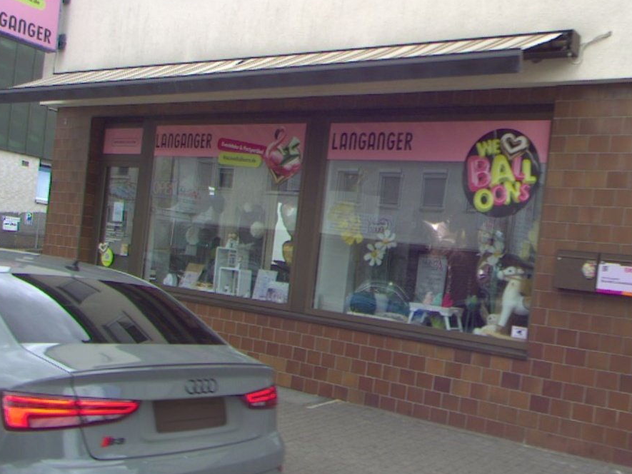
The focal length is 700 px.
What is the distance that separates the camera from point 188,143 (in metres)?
9.28

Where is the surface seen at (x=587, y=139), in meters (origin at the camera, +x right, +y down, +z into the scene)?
(2.32, -0.81, 5.84)

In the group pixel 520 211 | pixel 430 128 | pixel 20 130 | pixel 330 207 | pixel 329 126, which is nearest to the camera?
pixel 520 211

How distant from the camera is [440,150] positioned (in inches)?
275

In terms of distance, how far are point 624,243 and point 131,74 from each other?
617 cm

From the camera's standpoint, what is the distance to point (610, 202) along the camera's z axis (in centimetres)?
566

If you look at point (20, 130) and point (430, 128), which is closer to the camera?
point (430, 128)

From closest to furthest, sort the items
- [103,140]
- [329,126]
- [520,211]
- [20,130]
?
[520,211], [329,126], [103,140], [20,130]

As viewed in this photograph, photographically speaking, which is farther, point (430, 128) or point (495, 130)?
point (430, 128)

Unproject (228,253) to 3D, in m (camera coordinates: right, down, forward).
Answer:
(-1.09, 0.22, 9.43)

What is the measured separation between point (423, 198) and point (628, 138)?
31.6ft

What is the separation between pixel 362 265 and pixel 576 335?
320 cm

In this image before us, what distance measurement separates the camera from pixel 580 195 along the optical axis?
5.84m

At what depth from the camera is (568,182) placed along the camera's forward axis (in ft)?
19.5

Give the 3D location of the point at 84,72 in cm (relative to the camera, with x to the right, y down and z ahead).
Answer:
(-308, -213, 1043)

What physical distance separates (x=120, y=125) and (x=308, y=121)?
3456 millimetres

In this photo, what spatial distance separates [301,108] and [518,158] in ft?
8.75

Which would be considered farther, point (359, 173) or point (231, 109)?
point (359, 173)

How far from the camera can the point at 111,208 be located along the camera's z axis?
1132 centimetres

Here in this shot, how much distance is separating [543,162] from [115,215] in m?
6.37

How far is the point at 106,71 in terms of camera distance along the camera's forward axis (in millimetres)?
10144

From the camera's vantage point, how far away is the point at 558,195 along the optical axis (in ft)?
19.6

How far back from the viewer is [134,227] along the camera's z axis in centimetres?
984
